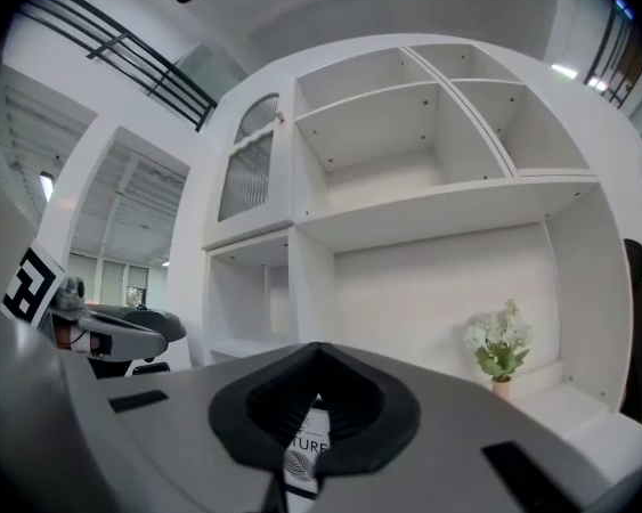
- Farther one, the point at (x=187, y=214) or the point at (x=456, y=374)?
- the point at (x=187, y=214)
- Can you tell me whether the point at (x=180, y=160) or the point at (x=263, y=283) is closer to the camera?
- the point at (x=263, y=283)
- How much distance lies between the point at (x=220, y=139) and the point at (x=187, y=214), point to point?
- ~684 millimeters
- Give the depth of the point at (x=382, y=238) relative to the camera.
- ~433 millimeters
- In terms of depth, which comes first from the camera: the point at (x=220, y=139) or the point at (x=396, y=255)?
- the point at (x=396, y=255)
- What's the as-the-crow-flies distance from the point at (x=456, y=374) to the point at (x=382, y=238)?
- ~428 millimeters
